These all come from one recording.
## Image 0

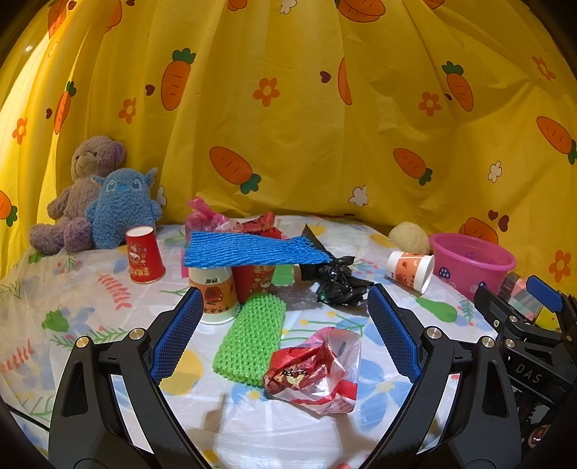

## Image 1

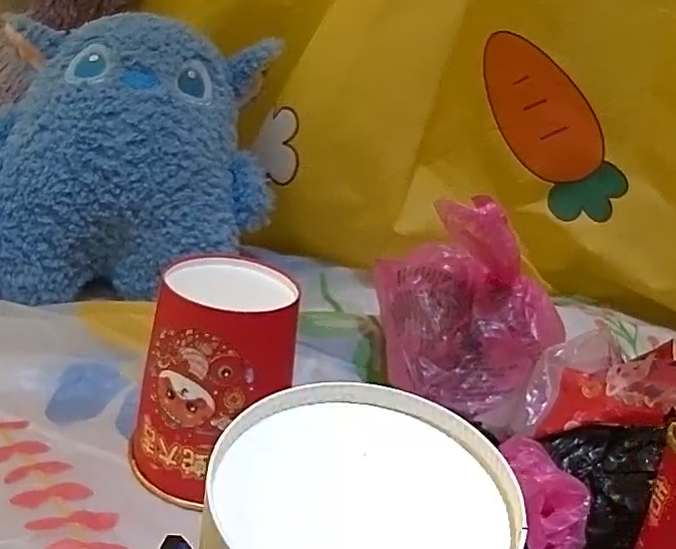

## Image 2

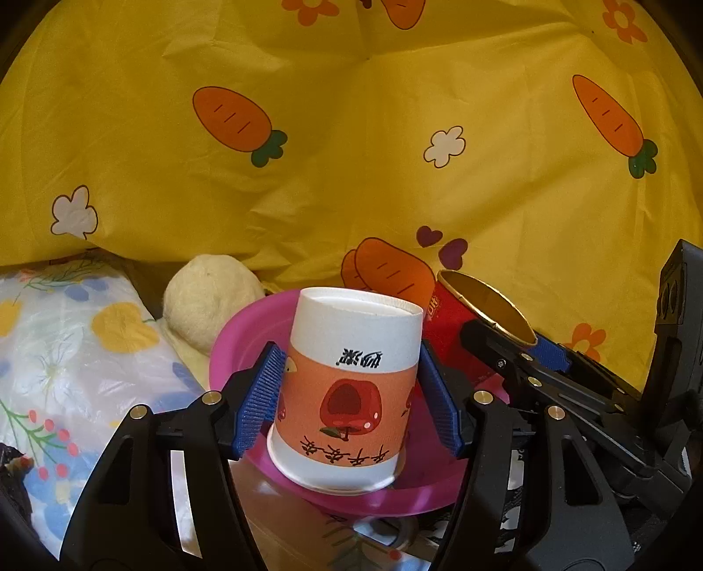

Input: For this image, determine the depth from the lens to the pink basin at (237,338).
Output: approx. 18.9 cm
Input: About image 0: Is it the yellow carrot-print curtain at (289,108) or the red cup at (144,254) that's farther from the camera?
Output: the yellow carrot-print curtain
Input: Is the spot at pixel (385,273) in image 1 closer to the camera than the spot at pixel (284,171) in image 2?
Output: yes
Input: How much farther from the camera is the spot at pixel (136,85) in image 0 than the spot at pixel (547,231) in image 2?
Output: 15.3 cm
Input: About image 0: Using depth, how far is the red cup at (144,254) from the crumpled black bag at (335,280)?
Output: approx. 30.9 cm
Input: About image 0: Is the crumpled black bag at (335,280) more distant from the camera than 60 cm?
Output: no
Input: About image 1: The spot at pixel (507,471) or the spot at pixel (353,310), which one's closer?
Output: the spot at pixel (507,471)
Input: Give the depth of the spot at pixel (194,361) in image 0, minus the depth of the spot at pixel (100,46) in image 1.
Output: -16.0 cm
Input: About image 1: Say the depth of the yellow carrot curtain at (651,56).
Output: approx. 41.0 cm
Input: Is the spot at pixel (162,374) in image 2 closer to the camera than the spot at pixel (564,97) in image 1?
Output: yes
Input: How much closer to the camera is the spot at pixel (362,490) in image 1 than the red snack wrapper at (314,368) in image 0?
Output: 6.1 cm
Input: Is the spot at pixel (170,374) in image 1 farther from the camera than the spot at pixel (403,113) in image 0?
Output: no
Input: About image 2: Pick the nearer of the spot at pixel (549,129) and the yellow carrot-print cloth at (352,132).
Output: the spot at pixel (549,129)
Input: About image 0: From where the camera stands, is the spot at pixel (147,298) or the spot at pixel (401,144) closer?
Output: the spot at pixel (147,298)
